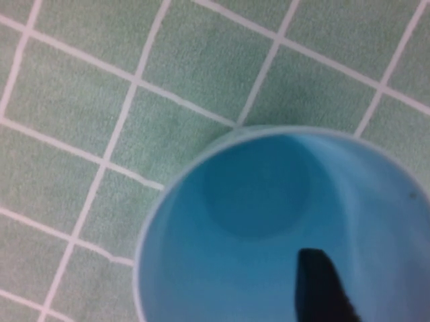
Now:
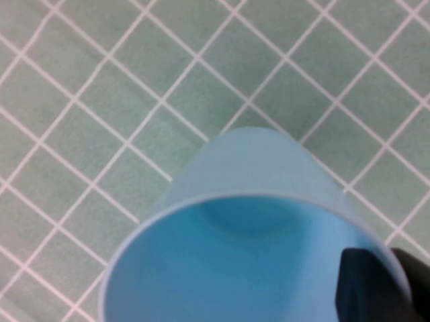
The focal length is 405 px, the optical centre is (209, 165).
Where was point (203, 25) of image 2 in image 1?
out of view
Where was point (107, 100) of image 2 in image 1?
out of view
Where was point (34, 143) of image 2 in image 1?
out of view
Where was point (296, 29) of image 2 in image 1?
out of view
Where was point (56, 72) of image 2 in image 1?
out of view
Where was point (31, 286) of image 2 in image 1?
out of view
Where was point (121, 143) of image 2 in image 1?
out of view
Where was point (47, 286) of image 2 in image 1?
out of view
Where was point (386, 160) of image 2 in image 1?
out of view
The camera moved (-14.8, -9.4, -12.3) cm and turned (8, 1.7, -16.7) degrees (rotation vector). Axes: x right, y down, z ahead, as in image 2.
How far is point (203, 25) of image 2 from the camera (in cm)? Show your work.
In image 1: out of view, so can't triangulate
Estimated depth ≈ 28.9 cm
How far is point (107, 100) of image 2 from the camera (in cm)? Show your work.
In image 1: out of view, so can't triangulate
Estimated depth ≈ 29.4 cm
